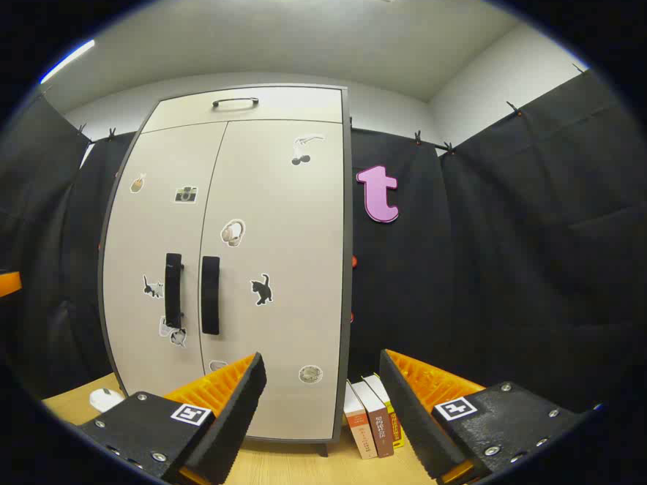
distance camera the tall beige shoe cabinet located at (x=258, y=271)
39.7cm.
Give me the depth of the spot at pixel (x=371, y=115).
174.8cm.
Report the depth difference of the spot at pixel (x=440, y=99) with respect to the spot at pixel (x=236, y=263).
130.0cm.
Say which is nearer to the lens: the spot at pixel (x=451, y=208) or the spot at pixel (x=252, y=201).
The spot at pixel (x=252, y=201).
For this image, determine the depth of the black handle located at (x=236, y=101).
46.3cm.
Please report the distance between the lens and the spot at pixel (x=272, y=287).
39.4cm.
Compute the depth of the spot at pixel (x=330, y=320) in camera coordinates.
39.2cm.
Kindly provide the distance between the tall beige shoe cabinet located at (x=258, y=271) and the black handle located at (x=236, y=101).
48.3cm.
